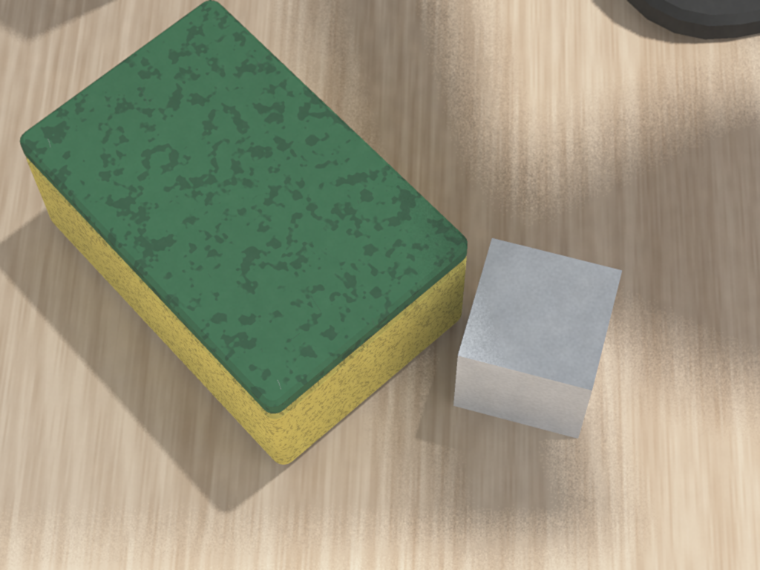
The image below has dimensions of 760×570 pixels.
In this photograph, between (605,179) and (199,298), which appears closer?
(199,298)

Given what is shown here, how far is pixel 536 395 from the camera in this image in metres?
0.358

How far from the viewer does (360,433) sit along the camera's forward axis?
0.375m

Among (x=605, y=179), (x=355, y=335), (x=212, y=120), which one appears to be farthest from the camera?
(x=605, y=179)

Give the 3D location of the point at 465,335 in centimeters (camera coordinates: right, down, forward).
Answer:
(1.9, 1.1, 35.3)

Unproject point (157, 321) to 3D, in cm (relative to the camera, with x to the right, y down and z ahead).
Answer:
(-5.1, 0.8, 37.2)

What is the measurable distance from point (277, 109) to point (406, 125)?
52 mm

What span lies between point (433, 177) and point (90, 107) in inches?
3.44

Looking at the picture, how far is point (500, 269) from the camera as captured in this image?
360 millimetres

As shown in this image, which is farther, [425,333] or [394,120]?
[394,120]

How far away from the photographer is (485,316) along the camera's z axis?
35.5 cm

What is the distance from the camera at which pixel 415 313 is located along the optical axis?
35.8 centimetres

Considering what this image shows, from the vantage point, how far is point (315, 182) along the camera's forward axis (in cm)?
35.9

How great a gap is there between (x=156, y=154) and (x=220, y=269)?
0.032 m

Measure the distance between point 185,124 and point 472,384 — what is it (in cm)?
8.7

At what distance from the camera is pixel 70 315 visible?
38.8 centimetres

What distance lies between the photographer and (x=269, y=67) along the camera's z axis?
372 millimetres
